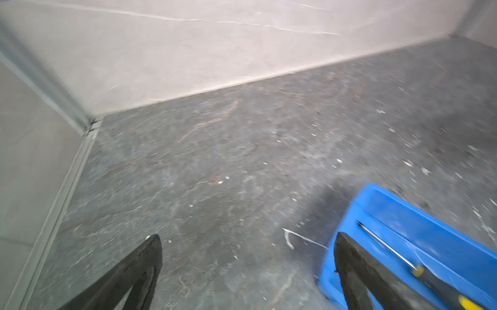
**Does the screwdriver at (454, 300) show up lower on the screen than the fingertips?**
yes

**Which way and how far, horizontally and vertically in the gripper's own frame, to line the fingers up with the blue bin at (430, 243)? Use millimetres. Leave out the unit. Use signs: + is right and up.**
(+225, -104)

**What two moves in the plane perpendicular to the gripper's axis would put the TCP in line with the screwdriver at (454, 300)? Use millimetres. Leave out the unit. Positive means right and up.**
(+221, -130)

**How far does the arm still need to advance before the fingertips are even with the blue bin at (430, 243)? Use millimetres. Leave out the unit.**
77

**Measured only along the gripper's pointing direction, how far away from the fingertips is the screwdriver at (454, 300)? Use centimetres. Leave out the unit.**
3.4

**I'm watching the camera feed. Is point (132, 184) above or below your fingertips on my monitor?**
above

